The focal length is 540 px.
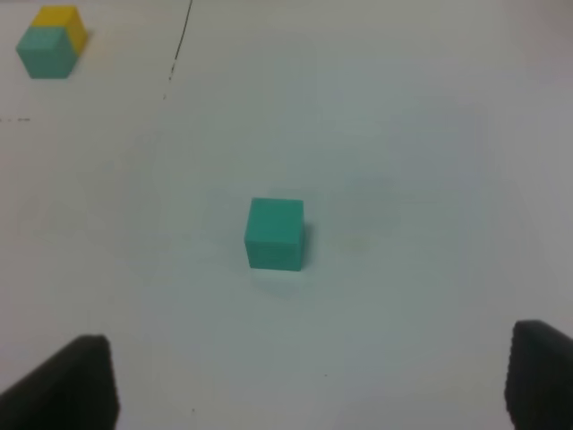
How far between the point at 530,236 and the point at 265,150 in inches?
7.91

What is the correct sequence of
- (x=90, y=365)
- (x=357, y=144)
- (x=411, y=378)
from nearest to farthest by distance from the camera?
(x=90, y=365), (x=411, y=378), (x=357, y=144)

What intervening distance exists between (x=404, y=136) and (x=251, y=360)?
0.217 m

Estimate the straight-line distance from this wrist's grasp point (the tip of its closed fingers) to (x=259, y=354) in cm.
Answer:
21.0

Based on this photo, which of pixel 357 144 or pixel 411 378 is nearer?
pixel 411 378

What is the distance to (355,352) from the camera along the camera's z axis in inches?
12.68

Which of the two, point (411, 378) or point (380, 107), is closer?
point (411, 378)

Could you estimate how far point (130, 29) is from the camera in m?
0.534

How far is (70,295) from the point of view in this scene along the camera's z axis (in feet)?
1.152

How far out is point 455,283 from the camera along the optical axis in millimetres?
349

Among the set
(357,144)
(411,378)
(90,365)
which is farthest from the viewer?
(357,144)

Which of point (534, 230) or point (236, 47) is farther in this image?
point (236, 47)

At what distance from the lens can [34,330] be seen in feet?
1.103

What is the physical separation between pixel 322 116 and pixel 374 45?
0.108m

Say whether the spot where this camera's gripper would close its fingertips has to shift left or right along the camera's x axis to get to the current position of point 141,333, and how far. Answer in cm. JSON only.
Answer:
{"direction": "left", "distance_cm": 9.1}

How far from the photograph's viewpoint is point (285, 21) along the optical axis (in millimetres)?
536

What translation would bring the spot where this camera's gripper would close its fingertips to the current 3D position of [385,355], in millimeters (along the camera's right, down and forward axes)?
(54, 52, 200)

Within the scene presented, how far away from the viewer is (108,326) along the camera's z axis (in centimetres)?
33.7

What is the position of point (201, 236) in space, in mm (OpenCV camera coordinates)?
(-60, 14, 378)

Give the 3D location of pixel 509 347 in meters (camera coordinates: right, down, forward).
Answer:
(0.130, 0.077, 0.323)

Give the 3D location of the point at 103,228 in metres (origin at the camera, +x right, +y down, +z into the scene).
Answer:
(-0.130, 0.009, 0.384)

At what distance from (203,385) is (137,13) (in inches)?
15.57

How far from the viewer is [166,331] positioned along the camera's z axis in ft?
1.094

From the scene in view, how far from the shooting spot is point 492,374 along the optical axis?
1.024ft

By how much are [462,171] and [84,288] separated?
10.95 inches

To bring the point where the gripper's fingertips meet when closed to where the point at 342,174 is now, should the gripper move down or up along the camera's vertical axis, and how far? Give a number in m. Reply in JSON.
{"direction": "up", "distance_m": 0.061}

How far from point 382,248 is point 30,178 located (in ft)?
0.877
